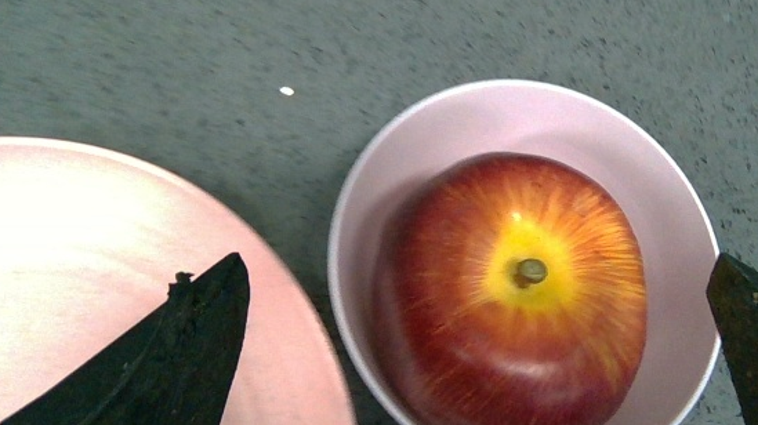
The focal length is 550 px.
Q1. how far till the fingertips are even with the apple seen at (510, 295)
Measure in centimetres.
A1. 2.2 cm

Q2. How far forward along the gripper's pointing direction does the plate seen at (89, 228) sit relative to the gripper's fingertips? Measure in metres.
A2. 0.067 m

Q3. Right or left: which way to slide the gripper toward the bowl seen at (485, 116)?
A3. right

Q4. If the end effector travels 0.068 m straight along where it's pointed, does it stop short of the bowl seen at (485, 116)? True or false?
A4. true

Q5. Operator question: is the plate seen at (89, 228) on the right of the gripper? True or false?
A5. false

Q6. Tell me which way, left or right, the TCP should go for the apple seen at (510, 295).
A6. right

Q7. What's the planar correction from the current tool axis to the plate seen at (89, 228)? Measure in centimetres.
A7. 11.9 cm left and 3.8 cm down

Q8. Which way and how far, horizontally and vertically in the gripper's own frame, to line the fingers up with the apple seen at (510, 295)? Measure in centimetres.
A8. 1.1 cm right and 2.5 cm down

